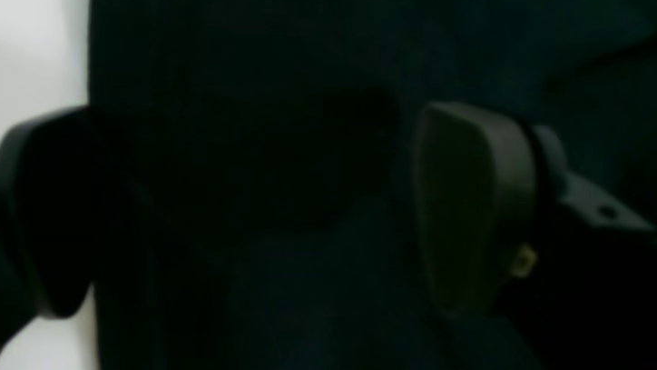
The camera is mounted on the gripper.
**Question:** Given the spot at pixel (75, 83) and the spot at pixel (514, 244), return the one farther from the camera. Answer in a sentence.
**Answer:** Given the spot at pixel (75, 83) and the spot at pixel (514, 244), the farther one from the lens is the spot at pixel (75, 83).

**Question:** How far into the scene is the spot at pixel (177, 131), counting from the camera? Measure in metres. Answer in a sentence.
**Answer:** From the lens, the spot at pixel (177, 131) is about 0.108 m away.

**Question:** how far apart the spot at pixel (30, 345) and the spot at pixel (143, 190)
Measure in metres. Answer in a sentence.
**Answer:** As the crow flies, the spot at pixel (30, 345) to the spot at pixel (143, 190) is 0.054 m.

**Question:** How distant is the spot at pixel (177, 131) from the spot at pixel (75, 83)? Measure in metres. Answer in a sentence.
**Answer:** The spot at pixel (75, 83) and the spot at pixel (177, 131) sit about 0.029 m from each other.

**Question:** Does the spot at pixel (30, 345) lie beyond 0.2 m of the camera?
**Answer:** No

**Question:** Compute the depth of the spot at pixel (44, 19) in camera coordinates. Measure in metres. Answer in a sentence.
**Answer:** The z-distance from the camera to the spot at pixel (44, 19) is 0.117 m.

